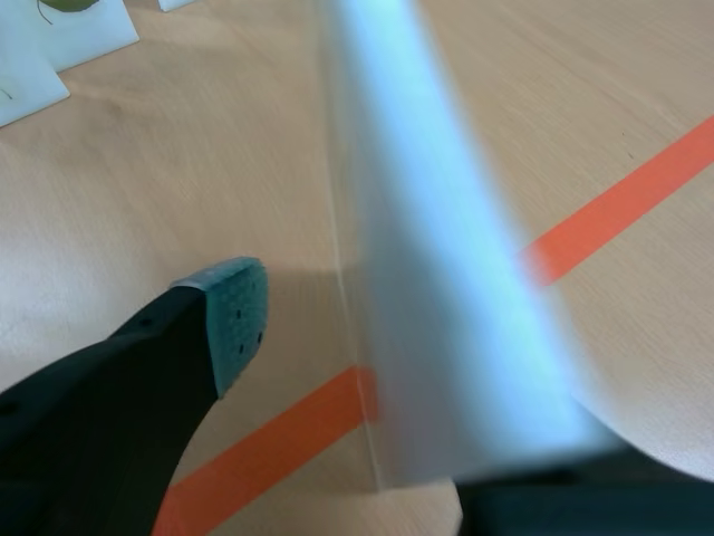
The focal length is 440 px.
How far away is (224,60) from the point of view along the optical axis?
0.923ft

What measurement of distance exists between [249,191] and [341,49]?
12.8 cm

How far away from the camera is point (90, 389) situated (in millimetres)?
68

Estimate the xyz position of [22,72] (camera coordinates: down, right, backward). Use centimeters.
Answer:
(-10.8, -19.1, -24.1)

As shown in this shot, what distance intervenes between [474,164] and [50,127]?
245mm

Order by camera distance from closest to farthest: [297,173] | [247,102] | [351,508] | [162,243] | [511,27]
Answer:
[351,508] → [162,243] → [297,173] → [247,102] → [511,27]

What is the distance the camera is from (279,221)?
0.21 meters

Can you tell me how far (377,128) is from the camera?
24.5 cm

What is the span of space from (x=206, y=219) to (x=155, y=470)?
15.1 centimetres

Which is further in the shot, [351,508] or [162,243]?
[162,243]

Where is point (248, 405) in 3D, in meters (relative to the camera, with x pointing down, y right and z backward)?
(0.055, -0.045, -0.170)

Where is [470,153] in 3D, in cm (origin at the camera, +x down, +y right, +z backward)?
(-6.1, 5.8, -23.7)

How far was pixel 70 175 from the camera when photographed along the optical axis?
233mm

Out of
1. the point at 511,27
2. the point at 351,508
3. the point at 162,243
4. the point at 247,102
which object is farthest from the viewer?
the point at 511,27

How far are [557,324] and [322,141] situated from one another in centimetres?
15.3

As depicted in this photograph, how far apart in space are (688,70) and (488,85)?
12.8cm

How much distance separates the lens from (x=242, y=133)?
247 millimetres

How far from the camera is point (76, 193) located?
22.6 cm

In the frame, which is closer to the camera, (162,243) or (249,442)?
(249,442)

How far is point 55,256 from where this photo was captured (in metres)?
0.21

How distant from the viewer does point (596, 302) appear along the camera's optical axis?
0.623ft

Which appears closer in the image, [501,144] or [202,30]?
[501,144]

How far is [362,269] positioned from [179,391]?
0.10 metres
